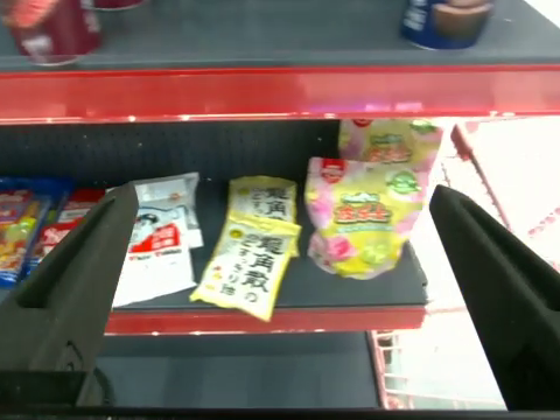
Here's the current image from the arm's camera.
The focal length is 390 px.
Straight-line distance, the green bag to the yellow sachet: 194 millimetres.
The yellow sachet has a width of 123 millimetres.
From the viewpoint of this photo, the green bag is 575 millimetres away.
